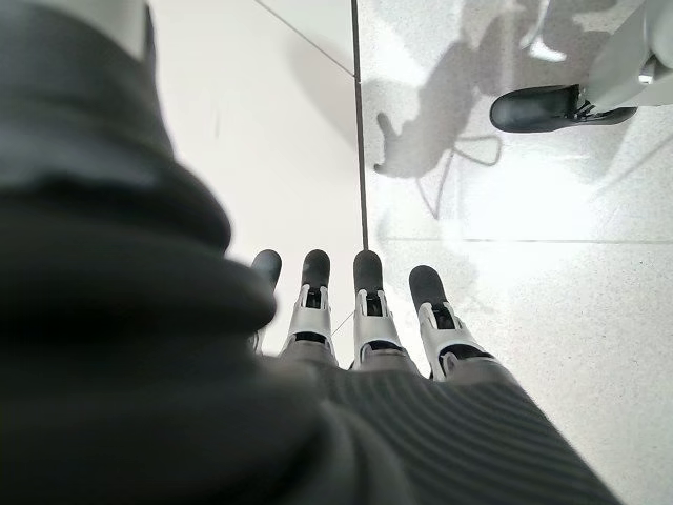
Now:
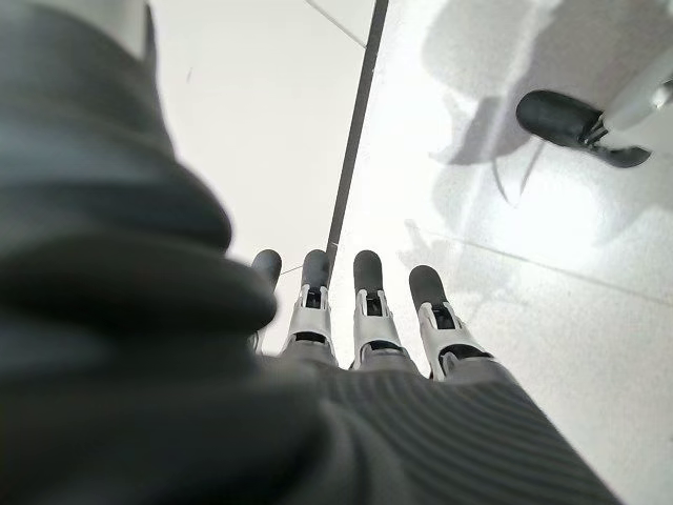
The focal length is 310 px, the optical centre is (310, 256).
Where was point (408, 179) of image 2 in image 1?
[415, 198]
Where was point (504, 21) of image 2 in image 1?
[463, 31]
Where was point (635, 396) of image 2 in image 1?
out of view
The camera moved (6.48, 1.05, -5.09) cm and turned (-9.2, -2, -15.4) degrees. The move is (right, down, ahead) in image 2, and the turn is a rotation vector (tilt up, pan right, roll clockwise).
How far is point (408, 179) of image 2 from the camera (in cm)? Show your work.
Match in image 1: (415, 198)
Lens distortion: small
With the camera's turn undone = (415, 198) rotated by (9.2, 2, 15.4) degrees = (450, 178)
Shift in x = 450 - 408 = 42 px
Pixels from centre = 450 - 310 = 140 px
Depth = (focal length * move right - pixels from centre * move ahead) / shift = (310 * 6.48 - 140 * (-5.09)) / 42 = (2008.8 - (-712.6)) / 42 = 2721.4 / 42 = 64.8 cm
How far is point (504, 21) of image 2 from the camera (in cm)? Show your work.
Match in image 1: (463, 31)
Lens distortion: small
With the camera's turn undone = (463, 31) rotated by (9.2, 2, 15.4) degrees = (569, 0)
Shift in x = 569 - 504 = 65 px
Pixels from centre = 569 - 310 = 259 px
Depth = (focal length * move right - pixels from centre * move ahead) / shift = (310 * 6.48 - 259 * (-5.09)) / 65 = (2008.8 - (-1318.31)) / 65 = 3327.11 / 65 = 51.2 cm
